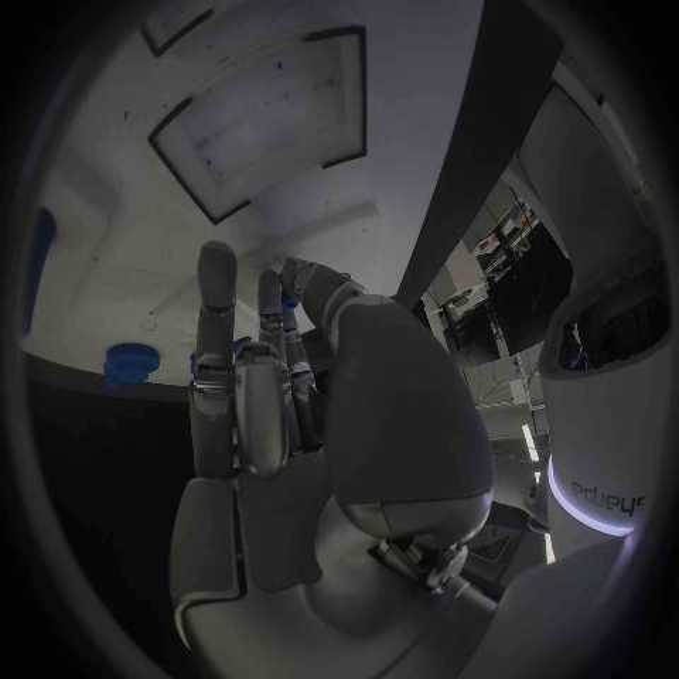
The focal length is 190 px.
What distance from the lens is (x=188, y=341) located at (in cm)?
16.1

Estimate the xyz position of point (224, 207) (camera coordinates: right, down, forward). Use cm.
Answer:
(-4.3, -4.1, 6.0)

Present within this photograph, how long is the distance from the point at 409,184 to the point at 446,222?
78mm

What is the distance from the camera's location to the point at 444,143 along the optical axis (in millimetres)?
80

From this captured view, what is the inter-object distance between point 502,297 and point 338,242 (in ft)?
3.85

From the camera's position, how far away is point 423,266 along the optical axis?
22.3cm

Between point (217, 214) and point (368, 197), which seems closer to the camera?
point (217, 214)

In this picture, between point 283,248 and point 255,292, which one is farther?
point 255,292

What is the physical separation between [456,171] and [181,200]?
0.17 m

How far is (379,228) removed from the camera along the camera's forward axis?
0.438ft

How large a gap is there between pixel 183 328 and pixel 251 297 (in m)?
0.07

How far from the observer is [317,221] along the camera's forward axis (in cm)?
10.8

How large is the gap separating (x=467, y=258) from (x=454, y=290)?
12.60 inches

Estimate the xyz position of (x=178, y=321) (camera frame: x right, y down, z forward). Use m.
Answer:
(-0.133, -0.012, 0.130)

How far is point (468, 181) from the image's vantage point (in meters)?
0.11

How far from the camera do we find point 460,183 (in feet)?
0.37

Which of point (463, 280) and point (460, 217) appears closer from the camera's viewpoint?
point (460, 217)

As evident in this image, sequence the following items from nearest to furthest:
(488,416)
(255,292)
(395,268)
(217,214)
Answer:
(217,214), (255,292), (395,268), (488,416)

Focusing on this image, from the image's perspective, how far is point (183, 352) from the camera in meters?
0.18

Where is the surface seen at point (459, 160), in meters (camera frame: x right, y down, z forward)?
(0.085, -0.098, 0.092)

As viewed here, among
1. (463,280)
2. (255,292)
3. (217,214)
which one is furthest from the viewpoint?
(463,280)

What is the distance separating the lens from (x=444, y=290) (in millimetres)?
1305

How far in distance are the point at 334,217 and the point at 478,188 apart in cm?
13.7
